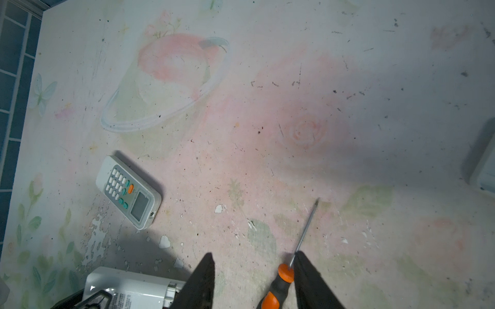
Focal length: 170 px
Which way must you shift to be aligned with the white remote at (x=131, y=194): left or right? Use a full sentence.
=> In the photo, the white remote at (x=131, y=194) is found to the left of the gripper.
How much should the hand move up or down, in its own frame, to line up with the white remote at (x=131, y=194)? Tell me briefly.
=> It's 7.2cm down in the gripper's frame.
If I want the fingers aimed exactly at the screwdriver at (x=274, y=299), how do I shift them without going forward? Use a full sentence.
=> The horizontal and vertical correction to target the screwdriver at (x=274, y=299) is 2.4cm to the right and 10.9cm down.
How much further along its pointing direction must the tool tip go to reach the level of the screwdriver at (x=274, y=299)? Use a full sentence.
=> The remaining forward travel before the fingers are even with the screwdriver at (x=274, y=299) is 3.7cm.
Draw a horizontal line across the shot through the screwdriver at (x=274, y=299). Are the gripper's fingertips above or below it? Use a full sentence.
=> In the shot, the gripper's fingertips are above the screwdriver at (x=274, y=299).
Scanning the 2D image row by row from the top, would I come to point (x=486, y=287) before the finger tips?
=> No.
